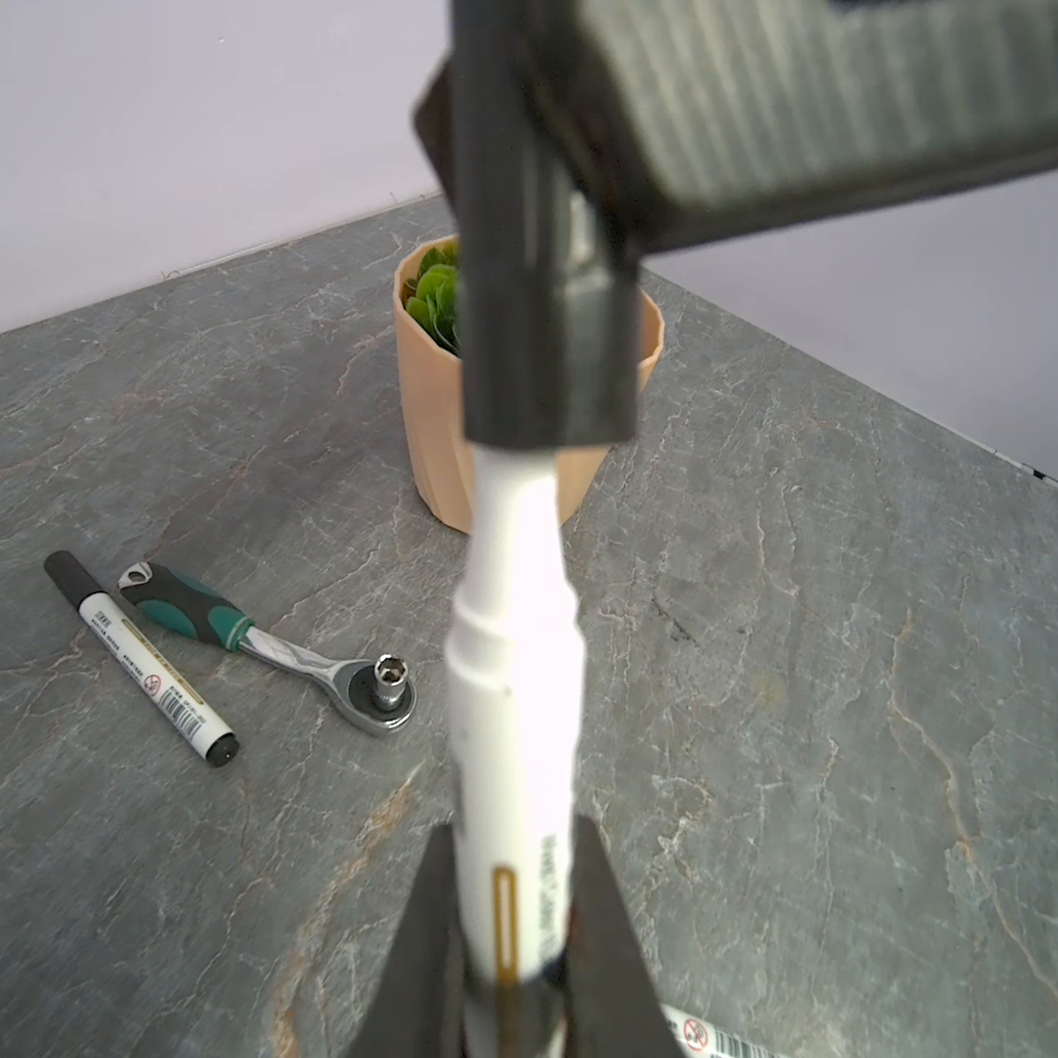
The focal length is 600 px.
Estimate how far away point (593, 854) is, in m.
0.071
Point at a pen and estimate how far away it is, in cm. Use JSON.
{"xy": [210, 736], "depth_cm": 24.9}
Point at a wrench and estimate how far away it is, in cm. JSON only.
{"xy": [368, 689], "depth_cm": 27.0}
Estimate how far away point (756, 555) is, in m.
0.383
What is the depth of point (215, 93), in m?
0.462
